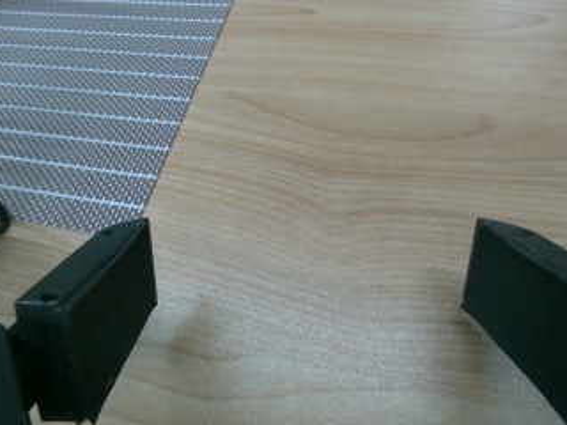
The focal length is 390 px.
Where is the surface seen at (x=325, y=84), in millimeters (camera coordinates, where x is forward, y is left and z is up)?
(154, -17, 51)

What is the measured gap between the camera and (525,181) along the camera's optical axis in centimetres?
12.6

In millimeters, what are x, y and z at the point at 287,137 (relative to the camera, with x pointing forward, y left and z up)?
(142, -2, 28)

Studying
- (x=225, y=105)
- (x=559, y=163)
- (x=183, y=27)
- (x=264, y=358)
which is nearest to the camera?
(x=264, y=358)

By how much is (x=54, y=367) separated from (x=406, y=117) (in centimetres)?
13.1

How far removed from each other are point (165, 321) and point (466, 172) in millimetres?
108

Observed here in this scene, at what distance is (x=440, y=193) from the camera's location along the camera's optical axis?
0.127 meters

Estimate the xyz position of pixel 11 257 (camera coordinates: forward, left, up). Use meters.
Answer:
(0.126, 0.091, -0.015)

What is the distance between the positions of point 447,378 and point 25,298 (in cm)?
9.7

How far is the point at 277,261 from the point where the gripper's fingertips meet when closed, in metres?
0.014

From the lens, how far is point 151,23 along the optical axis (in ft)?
0.596

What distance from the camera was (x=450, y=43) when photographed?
0.160 meters

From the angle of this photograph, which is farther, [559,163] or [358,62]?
[358,62]

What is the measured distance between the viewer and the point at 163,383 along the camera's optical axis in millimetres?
105

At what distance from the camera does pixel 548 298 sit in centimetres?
6.7

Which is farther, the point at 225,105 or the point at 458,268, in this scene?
the point at 225,105

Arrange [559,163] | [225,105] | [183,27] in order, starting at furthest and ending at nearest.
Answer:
[183,27] > [225,105] > [559,163]

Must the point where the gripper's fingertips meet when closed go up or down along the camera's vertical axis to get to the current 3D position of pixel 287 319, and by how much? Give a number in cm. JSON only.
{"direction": "down", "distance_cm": 2.4}

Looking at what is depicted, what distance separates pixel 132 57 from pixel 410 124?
12.4 centimetres

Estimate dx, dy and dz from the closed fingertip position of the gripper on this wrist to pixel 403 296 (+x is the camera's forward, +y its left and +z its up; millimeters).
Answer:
(-1, -27, -18)

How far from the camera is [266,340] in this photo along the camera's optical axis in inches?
4.26

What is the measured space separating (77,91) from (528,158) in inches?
7.01

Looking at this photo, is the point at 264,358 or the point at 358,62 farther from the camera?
the point at 358,62

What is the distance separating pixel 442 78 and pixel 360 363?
112 millimetres

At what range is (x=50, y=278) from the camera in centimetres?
6.4

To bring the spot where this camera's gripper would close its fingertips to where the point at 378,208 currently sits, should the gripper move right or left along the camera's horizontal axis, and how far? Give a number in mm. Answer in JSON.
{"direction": "right", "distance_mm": 24}

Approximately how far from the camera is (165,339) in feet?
0.362
